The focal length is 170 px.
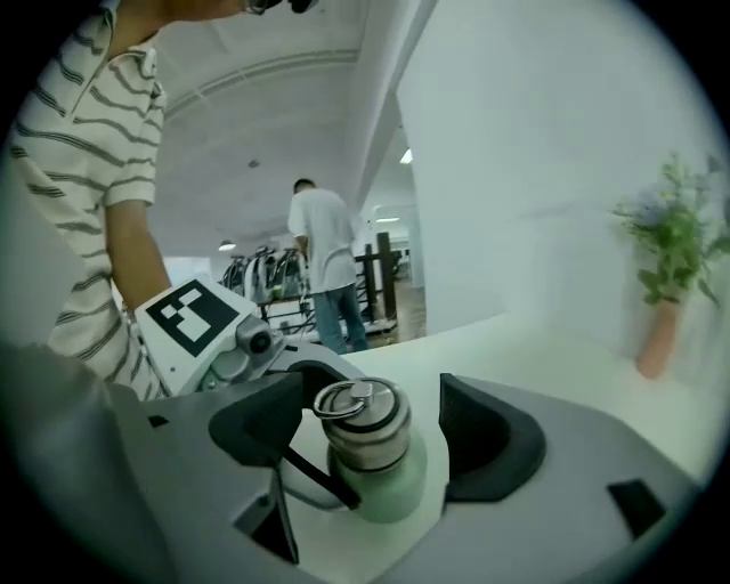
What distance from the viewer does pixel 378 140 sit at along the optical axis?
1.42 meters

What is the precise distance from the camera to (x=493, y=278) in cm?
50.3

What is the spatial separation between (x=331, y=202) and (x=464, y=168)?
0.94m

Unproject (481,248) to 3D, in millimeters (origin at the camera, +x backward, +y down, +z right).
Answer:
(-536, -155, 409)

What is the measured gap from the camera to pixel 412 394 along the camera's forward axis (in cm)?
23.7

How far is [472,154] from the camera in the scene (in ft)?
1.48

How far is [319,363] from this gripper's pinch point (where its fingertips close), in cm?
4.8

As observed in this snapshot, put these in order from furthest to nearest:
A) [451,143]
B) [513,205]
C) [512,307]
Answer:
[451,143] → [512,307] → [513,205]

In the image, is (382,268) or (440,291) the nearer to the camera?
(440,291)

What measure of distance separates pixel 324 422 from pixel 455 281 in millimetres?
792

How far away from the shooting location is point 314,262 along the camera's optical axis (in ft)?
3.96

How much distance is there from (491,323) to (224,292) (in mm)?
553

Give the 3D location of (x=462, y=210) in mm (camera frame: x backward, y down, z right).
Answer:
(-595, -322, 380)

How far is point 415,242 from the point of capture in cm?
464.6

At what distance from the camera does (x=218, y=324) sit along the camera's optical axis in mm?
97

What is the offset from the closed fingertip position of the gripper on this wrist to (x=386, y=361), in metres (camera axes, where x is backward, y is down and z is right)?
(-0.232, 0.090, 0.047)

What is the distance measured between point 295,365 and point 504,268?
596mm

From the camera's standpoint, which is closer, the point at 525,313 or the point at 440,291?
the point at 525,313

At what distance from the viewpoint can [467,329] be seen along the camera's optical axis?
414 mm

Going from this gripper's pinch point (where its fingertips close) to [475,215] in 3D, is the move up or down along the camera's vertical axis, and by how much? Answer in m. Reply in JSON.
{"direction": "up", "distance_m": 0.331}

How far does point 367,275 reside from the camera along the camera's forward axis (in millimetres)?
2476

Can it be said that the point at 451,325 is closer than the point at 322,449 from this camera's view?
No

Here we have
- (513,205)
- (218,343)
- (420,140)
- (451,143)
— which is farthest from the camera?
(420,140)

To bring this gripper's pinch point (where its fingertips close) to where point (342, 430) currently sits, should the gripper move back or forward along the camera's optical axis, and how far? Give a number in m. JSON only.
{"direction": "back", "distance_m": 0.035}

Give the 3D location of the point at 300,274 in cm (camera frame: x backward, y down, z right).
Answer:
(-144.9, -15.1, -57.8)

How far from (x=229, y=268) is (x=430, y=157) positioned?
174.0 centimetres

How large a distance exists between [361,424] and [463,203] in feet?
2.48
